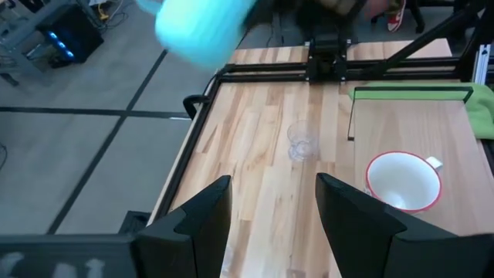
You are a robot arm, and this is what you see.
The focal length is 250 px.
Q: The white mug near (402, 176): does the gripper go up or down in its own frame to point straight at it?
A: down
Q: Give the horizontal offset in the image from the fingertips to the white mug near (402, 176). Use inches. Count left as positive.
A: -7.6
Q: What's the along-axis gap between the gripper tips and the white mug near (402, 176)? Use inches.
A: 7.8
